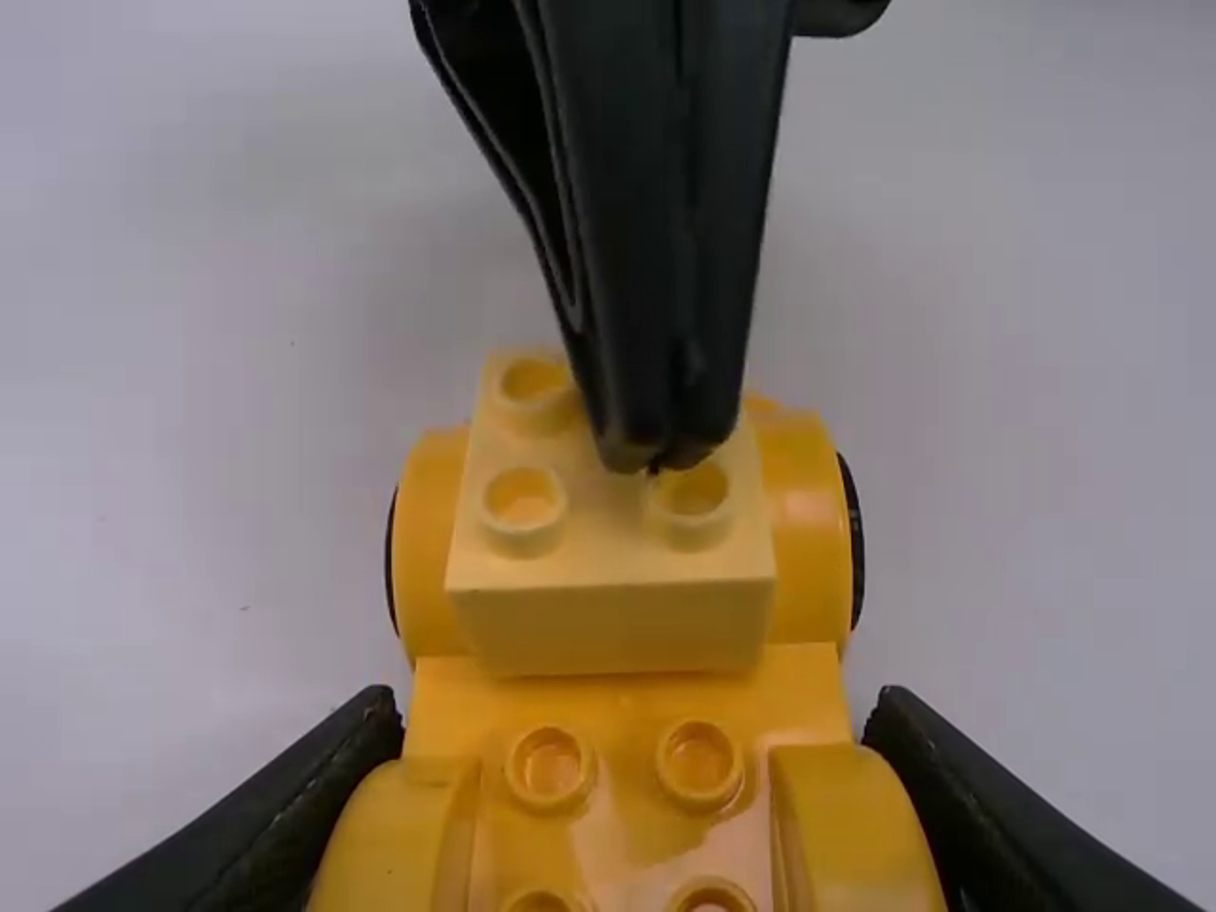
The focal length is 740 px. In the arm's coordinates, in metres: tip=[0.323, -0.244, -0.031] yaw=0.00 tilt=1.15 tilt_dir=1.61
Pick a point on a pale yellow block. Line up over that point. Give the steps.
Pale yellow block: at (608, 620)
Where the gripper would land: (628, 732)
Error right in the image ≈ 0.001 m
Error up in the image ≈ 0.002 m
Image right, in the arm's axes = (cos(yaw), sin(yaw)) = (cos(0.00), sin(0.00)) = (1.000, 0.000)
Image up, in the arm's axes = (-sin(yaw), cos(yaw)) = (0.000, 1.000)
Move = error right * image right + error up * image up = 0.001 * (1.000, 0.000) + 0.002 * (0.000, 1.000) = (0.001, 0.002) m
Goal = tip + move = (0.323, -0.244) + (0.001, 0.002) = (0.324, -0.242) m
Length of the move = sqrt(0.001^2 + 0.002^2) = 0.002 m
Lined up already (within 0.02 m)? 0.002 < 0.02, so yes
